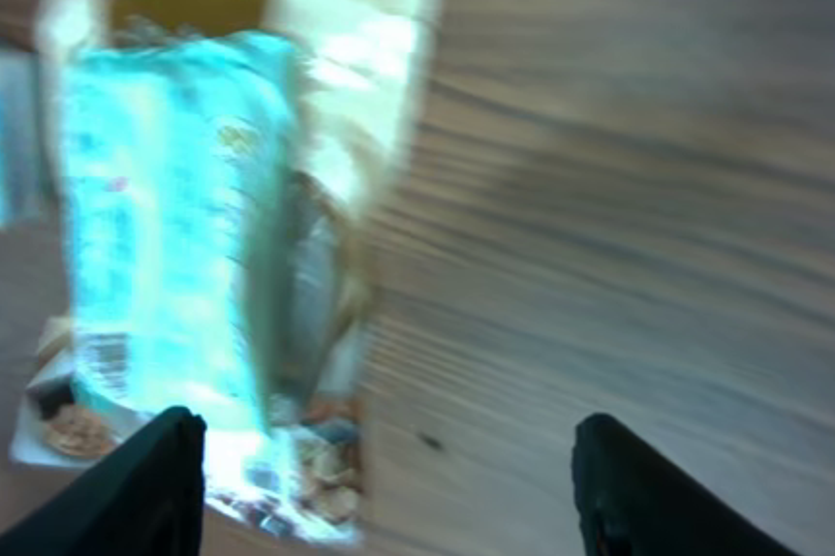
Work out how far the gripper fingertips are from the pale green packet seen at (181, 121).
a) 12 centimetres
b) 24 centimetres
c) 6 centimetres
a)
